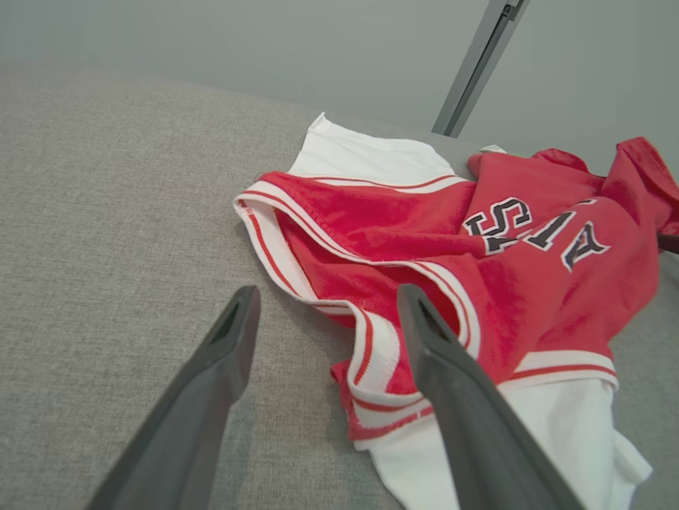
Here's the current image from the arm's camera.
The depth of the surface at (x=141, y=129) is 0.26 m.
The distance between the camera and the surface at (x=375, y=297) comes out to 0.17 m.
The camera sees the surface at (x=450, y=411) at a depth of 0.07 m.
The real-world distance between the surface at (x=454, y=163) and the surface at (x=450, y=411) is approximately 0.31 m.
The distance between the lens and the surface at (x=454, y=163) is 0.34 m.
Straight-line distance, the surface at (x=173, y=48) to the surface at (x=375, y=297): 0.59 m.
The z-distance from the camera to the surface at (x=612, y=183) is 0.28 m.
As for the surface at (x=173, y=48) and the surface at (x=665, y=396), the farther away is the surface at (x=173, y=48).
